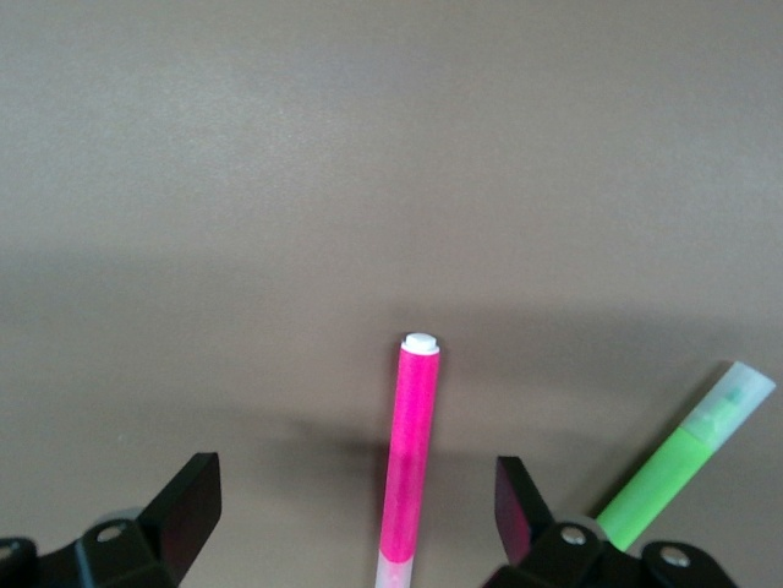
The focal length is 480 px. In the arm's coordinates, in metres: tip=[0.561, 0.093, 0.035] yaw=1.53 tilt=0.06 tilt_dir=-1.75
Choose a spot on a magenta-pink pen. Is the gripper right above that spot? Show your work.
Magenta-pink pen: pixel (410, 455)
Spot straight below the gripper: (373, 426)
Error right in the image ≈ 0.016 m
Error up in the image ≈ -0.007 m
Image right, in the arm's axes = (cos(yaw), sin(yaw)) = (cos(1.53), sin(1.53)) = (0.041, 0.999)
Image up, in the arm's axes = (-sin(yaw), cos(yaw)) = (-0.999, 0.041)
Move = error right × image right + error up × image up = 0.016 × (0.041, 0.999) + (-0.007) × (-0.999, 0.041) = (0.008, 0.016) m
Goal = tip + move = (0.561, 0.093) + (0.008, 0.016) = (0.569, 0.109) m
Length of the move = √(0.008² + 0.016²) = 0.018 m
Lined up (within 0.02 m)? 0.018 < 0.02, so yes
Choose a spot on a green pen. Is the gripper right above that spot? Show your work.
Green pen: pixel (685, 459)
Spot straight below the gripper: (373, 426)
Error right in the image ≈ 0.127 m
Error up in the image ≈ -0.010 m
Image right, in the arm's axes = (cos(yaw), sin(yaw)) = (cos(1.53), sin(1.53)) = (0.041, 0.999)
Image up, in the arm's axes = (-sin(yaw), cos(yaw)) = (-0.999, 0.041)
Move = error right × image right + error up × image up = 0.127 × (0.041, 0.999) + (-0.010) × (-0.999, 0.041) = (0.015, 0.126) m
Goal = tip + move = (0.561, 0.093) + (0.015, 0.126) = (0.576, 0.219) m
Length of the move = √(0.015² + 0.126²) = 0.127 m
Lined up (within 0.02 m)? 0.127 ≥ 0.02, so no
